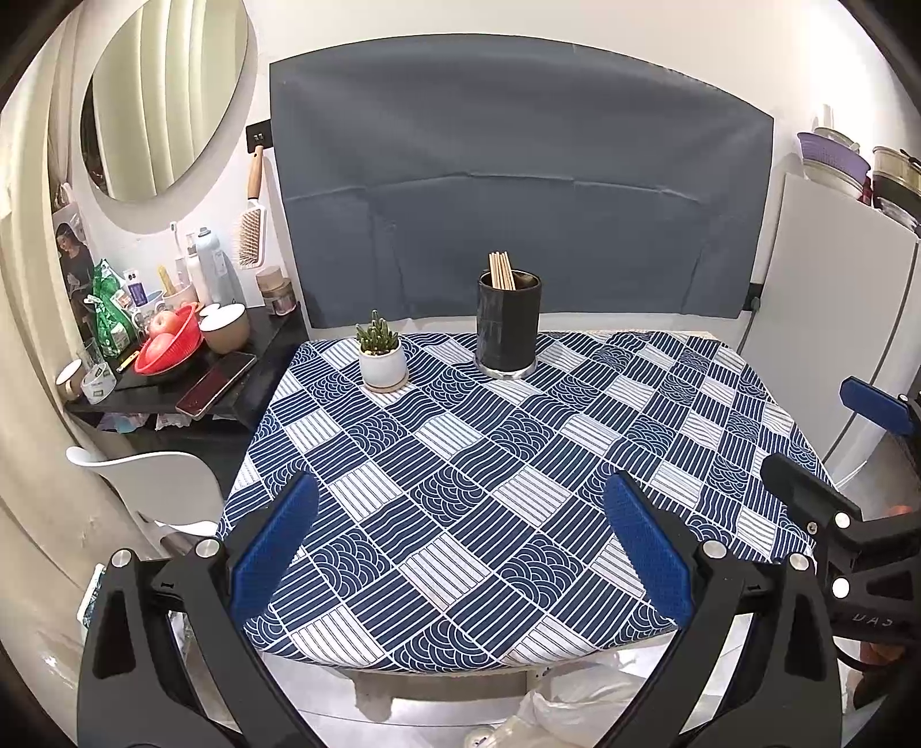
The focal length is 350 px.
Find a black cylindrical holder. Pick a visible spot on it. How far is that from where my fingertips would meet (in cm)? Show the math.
Where the fingertips would meet: at (458, 467), depth ≈ 13.1 cm
Black cylindrical holder: at (507, 326), depth ≈ 56.3 cm
Forward = object depth - fingertip depth = 56.3 - 13.1 = 43.2 cm
Right of the fingertips ≈ 7.8 cm
Down from the fingertips ≈ -11.3 cm
Straight-line distance = sqrt(forward^2 + right^2 + down^2) = sqrt(43.2^2 + 7.8^2 + (-11.3)^2) = 45.3 cm
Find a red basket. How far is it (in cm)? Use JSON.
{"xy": [170, 351], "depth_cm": 47.5}
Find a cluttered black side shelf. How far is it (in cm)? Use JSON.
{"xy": [172, 396], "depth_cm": 47.6}
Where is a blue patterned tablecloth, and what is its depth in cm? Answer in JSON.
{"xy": [518, 489], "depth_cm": 42.9}
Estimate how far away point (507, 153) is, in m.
0.573
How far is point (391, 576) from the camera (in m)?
0.334
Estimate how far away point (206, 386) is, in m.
0.492
